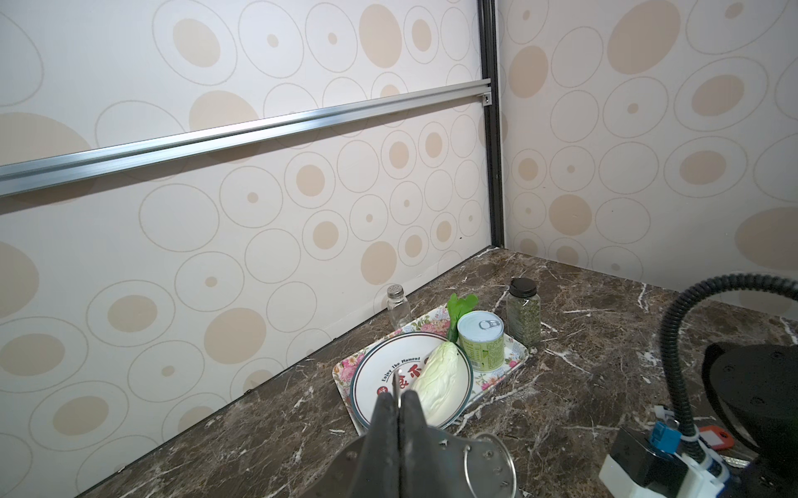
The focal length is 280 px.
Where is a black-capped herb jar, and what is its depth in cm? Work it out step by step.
Position in the image: (522, 296)
Edges: (522, 277), (524, 345)
Span in pixels = sqrt((524 - 522)^2 + (345 - 277)^2) = 68 px
True span: about 11.3 cm
Depth = focal length * true span / span in pixels = 280 * 11.3 / 68 = 46.5 cm
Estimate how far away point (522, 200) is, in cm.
81.9
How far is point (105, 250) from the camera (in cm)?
40.8
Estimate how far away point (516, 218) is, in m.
0.856
